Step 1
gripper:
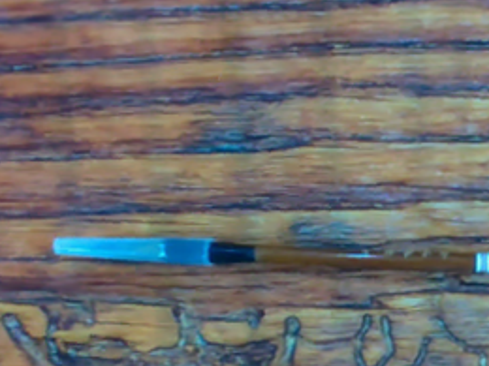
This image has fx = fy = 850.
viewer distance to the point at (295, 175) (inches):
15.1
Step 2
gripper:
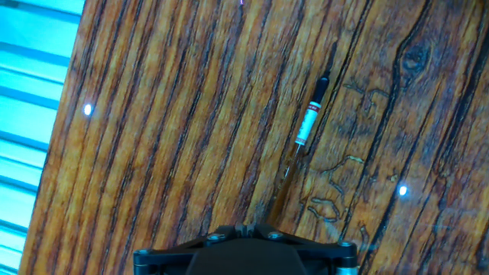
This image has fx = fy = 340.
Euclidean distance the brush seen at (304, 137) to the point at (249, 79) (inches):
2.7
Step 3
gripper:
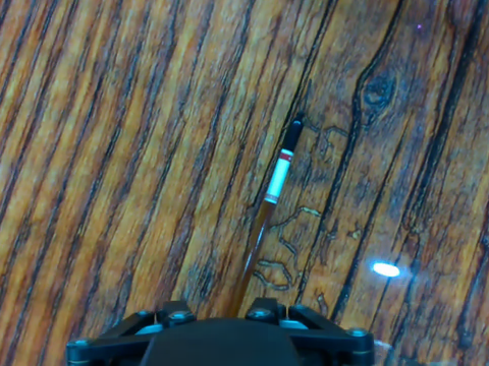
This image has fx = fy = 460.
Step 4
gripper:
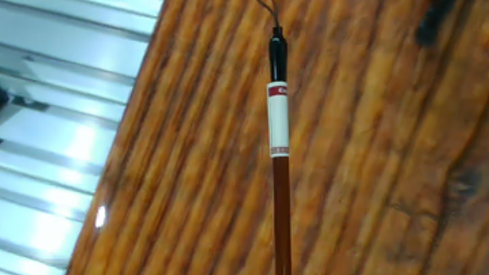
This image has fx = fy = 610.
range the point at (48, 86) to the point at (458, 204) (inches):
14.1
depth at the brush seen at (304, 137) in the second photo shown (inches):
11.1
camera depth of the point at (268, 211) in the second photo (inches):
11.5
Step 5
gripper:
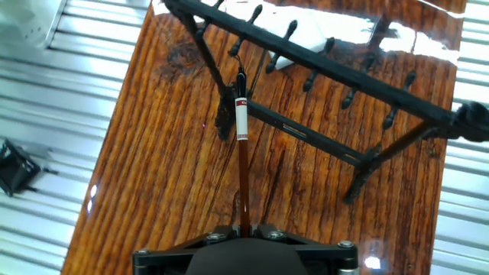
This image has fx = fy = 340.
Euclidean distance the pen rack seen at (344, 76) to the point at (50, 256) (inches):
24.4
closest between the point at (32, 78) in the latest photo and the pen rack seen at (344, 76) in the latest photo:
pen rack seen at (344, 76) in the latest photo
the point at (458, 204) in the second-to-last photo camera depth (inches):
18.0
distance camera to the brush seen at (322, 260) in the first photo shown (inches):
14.7
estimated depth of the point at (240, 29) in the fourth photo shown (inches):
20.7
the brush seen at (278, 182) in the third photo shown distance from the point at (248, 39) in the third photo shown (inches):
4.0
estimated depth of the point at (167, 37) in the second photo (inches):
11.8
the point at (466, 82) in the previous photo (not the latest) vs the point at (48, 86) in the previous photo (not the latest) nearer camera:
point at (466, 82) in the previous photo (not the latest)
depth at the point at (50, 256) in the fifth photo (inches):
24.8
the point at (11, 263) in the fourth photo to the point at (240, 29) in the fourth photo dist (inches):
10.8
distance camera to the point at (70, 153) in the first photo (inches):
15.9
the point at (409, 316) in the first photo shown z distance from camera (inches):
14.5
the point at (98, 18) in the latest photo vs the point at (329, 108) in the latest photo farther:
point at (98, 18) in the latest photo
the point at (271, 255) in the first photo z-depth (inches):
14.8
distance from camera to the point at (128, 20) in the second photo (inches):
12.0
